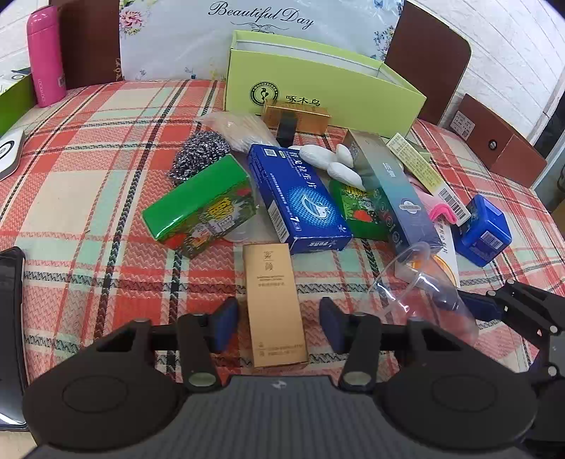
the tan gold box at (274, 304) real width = 29 mm.
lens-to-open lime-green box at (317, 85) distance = 282 mm.
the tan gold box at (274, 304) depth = 139 mm.
